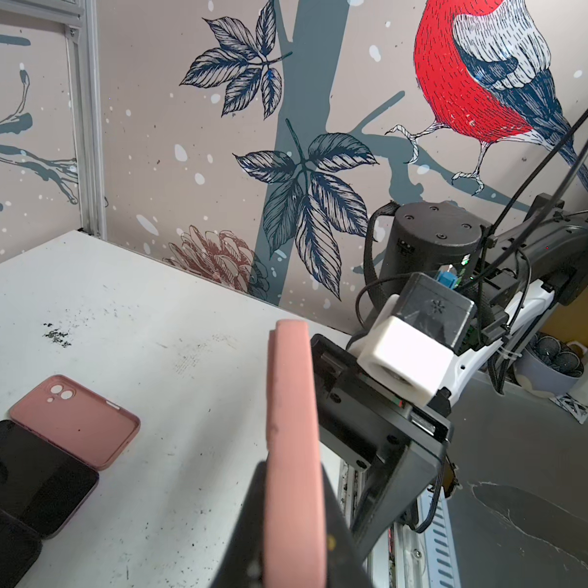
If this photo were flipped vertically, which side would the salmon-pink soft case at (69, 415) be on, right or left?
Left

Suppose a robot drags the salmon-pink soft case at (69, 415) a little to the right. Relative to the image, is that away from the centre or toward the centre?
Toward the centre

